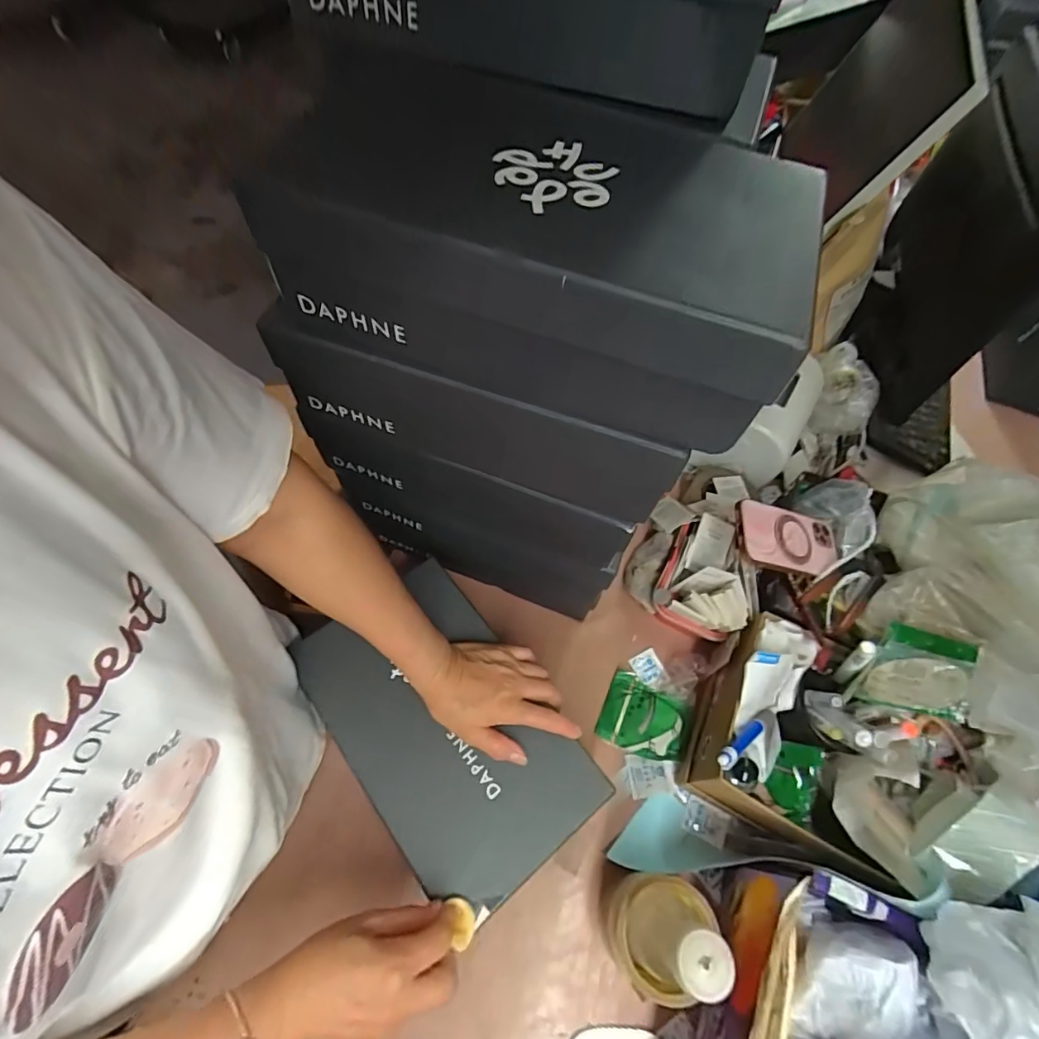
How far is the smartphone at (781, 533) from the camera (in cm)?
58.2
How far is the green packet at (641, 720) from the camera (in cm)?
59.0
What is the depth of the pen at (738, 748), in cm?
48.4
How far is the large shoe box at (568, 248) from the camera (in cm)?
32.3
